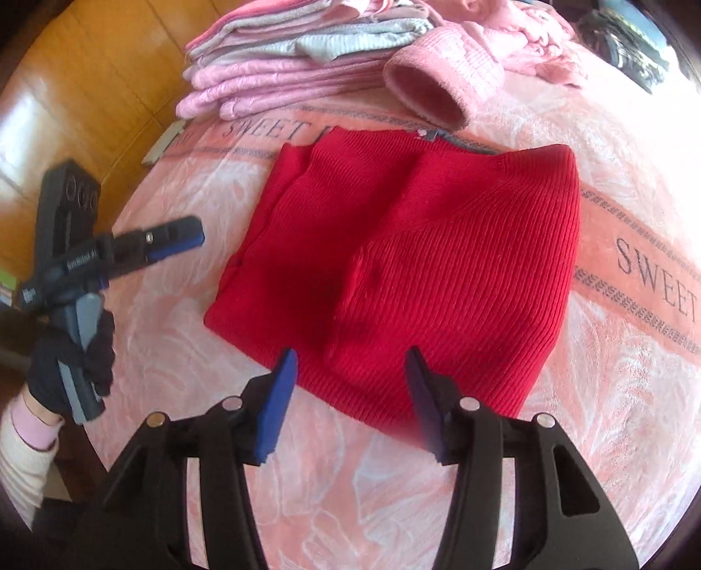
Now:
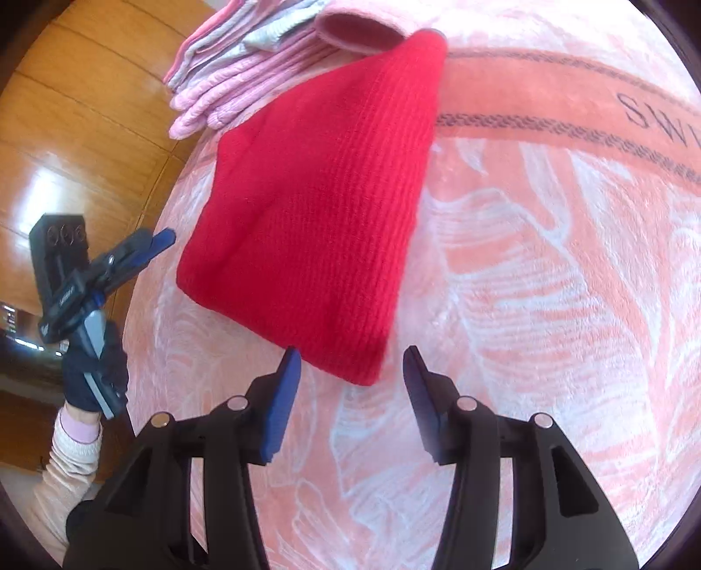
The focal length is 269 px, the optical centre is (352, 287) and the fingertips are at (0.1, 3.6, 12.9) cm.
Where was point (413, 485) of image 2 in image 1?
[420, 510]
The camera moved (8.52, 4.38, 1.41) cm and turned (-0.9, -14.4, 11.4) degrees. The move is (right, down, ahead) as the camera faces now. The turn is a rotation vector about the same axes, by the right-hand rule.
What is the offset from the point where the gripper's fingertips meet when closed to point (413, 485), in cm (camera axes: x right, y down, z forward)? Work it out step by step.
Same point in image 1: (420, 510)
Lens distortion: too large to triangulate
Estimated depth ≈ 11.4 cm
Right of the camera ≈ 3.3 cm
Down from the camera ≈ 10.7 cm
From the fingertips = (right, down, depth) − fingertips = (3.3, 10.7, 11.4) − (0.1, 3.6, 12.9) = (3.2, 7.1, -1.5) cm
Between the fingers? no
